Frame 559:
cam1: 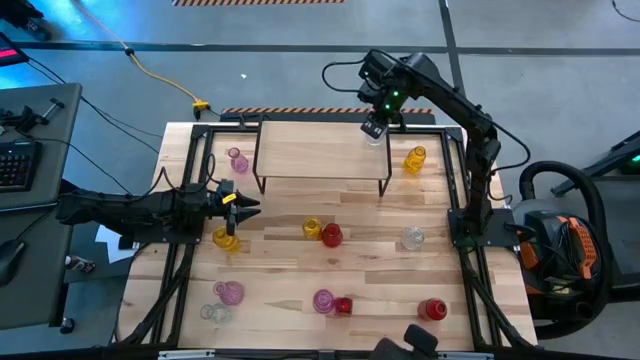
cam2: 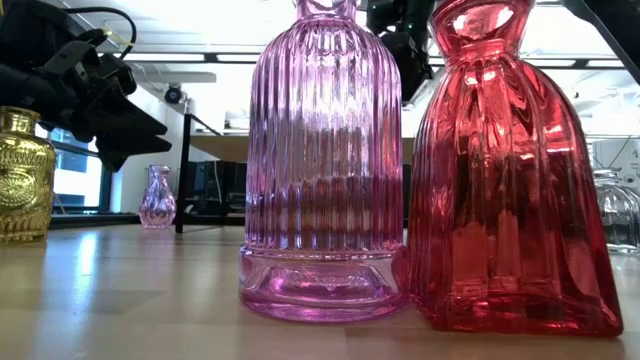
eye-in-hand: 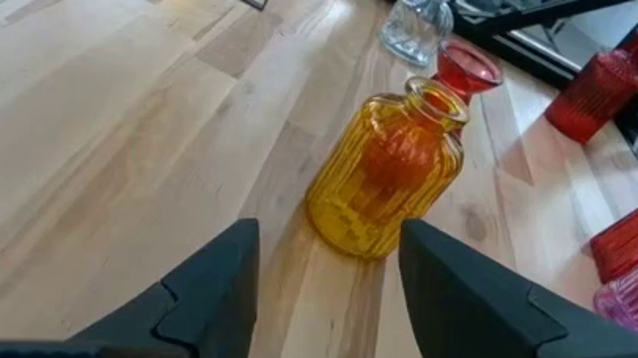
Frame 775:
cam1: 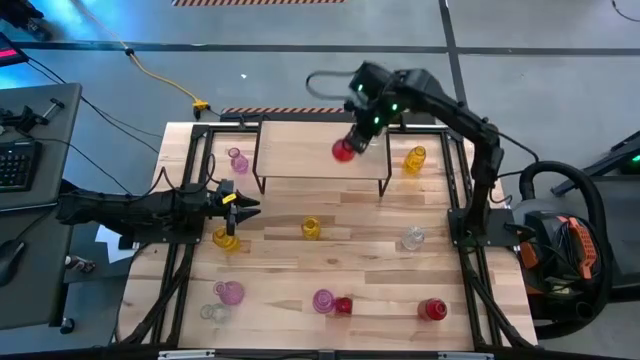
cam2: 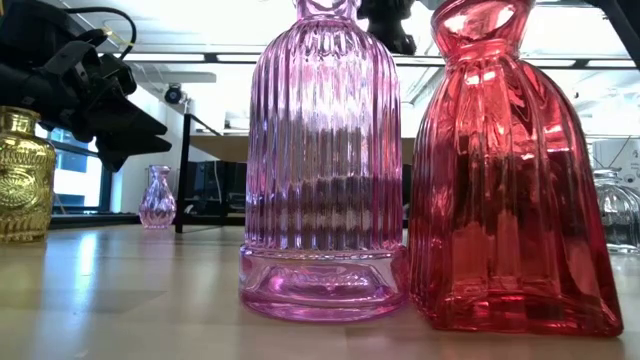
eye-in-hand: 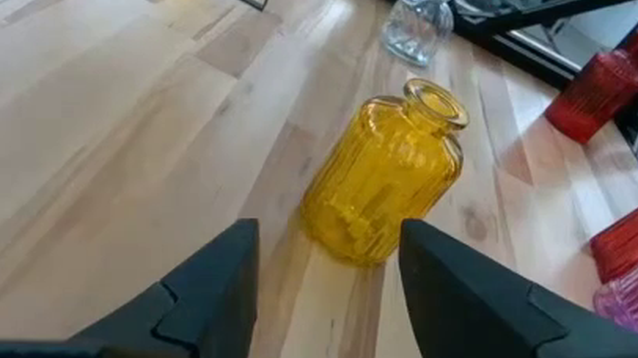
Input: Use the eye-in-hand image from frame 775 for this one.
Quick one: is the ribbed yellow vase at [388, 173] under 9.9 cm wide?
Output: yes
